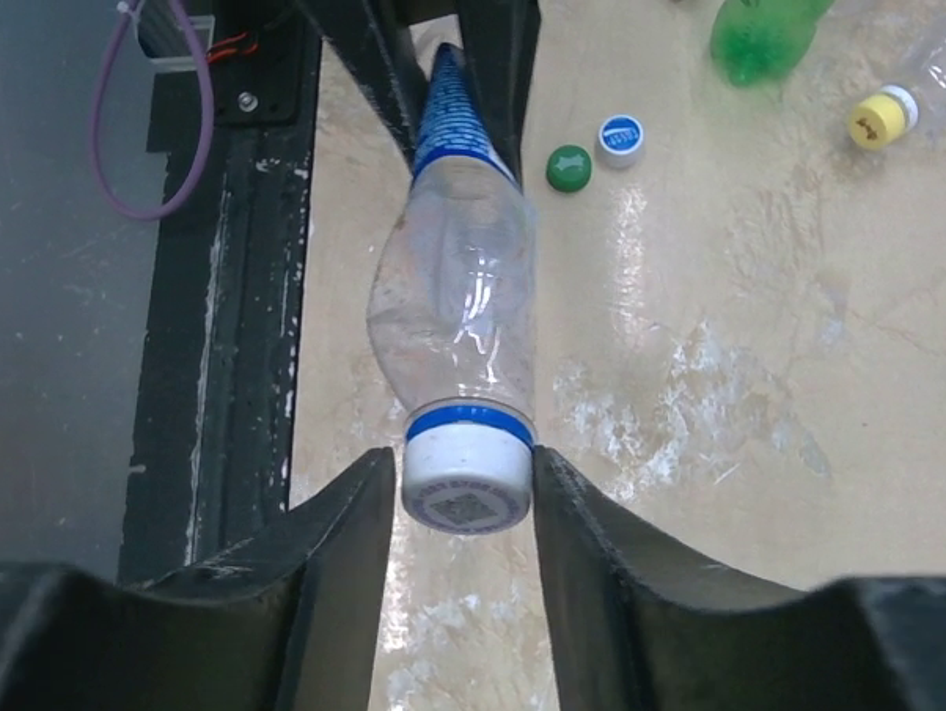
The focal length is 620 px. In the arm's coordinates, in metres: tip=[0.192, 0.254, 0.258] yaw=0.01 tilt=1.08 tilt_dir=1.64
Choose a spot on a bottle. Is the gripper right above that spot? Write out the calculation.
Bottle: pixel (450, 302)
Going straight down, the gripper lands at: (459, 461)
Offset right in the image ≈ -0.002 m
Offset up in the image ≈ 0.038 m
Image right, in the arm's axes = (cos(yaw), sin(yaw)) = (cos(0.01), sin(0.01)) = (1.000, 0.010)
Image up, in the arm's axes = (-sin(yaw), cos(yaw)) = (-0.010, 1.000)
Move = offset right × image right + offset up × image up = -0.002 × (1.000, 0.010) + 0.038 × (-0.010, 1.000) = (-0.002, 0.038) m
Target = tip + move = (0.192, 0.254) + (-0.002, 0.038) = (0.190, 0.292) m
Length of the move = √((-0.002)² + 0.038²) = 0.038 m
Lined up (within 0.02 m)? 0.038 ≥ 0.02, so no
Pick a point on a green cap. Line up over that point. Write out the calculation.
Green cap: pixel (569, 164)
Going straight down, the gripper lands at: (459, 461)
Offset right in the image ≈ 0.043 m
Offset up in the image ≈ 0.212 m
Image right, in the arm's axes = (cos(yaw), sin(yaw)) = (cos(0.01), sin(0.01)) = (1.000, 0.010)
Image up, in the arm's axes = (-sin(yaw), cos(yaw)) = (-0.010, 1.000)
Move = offset right × image right + offset up × image up = 0.043 × (1.000, 0.010) + 0.212 × (-0.010, 1.000) = (0.041, 0.212) m
Target = tip + move = (0.192, 0.254) + (0.041, 0.212) = (0.233, 0.466) m
Length of the move = √(0.041² + 0.212²) = 0.216 m
Lined up before moving (within 0.02 m)? 0.216 ≥ 0.02, so no
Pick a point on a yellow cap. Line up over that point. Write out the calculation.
Yellow cap: pixel (877, 121)
Going straight down, the gripper lands at: (459, 461)
Offset right in the image ≈ 0.220 m
Offset up in the image ≈ 0.212 m
Image right, in the arm's axes = (cos(yaw), sin(yaw)) = (cos(0.01), sin(0.01)) = (1.000, 0.010)
Image up, in the arm's axes = (-sin(yaw), cos(yaw)) = (-0.010, 1.000)
Move = offset right × image right + offset up × image up = 0.220 × (1.000, 0.010) + 0.212 × (-0.010, 1.000) = (0.218, 0.214) m
Target = tip + move = (0.192, 0.254) + (0.218, 0.214) = (0.410, 0.468) m
Length of the move = √(0.218² + 0.214²) = 0.305 m
Lined up before moving (within 0.02 m)? 0.305 ≥ 0.02, so no
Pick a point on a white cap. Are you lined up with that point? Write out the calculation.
White cap: pixel (621, 132)
Going straight down, the gripper lands at: (459, 461)
Offset right in the image ≈ 0.077 m
Offset up in the image ≈ 0.231 m
Image right, in the arm's axes = (cos(yaw), sin(yaw)) = (cos(0.01), sin(0.01)) = (1.000, 0.010)
Image up, in the arm's axes = (-sin(yaw), cos(yaw)) = (-0.010, 1.000)
Move = offset right × image right + offset up × image up = 0.077 × (1.000, 0.010) + 0.231 × (-0.010, 1.000) = (0.075, 0.232) m
Target = tip + move = (0.192, 0.254) + (0.075, 0.232) = (0.267, 0.486) m
Length of the move = √(0.075² + 0.232²) = 0.244 m
Lined up (within 0.02 m)? 0.244 ≥ 0.02, so no
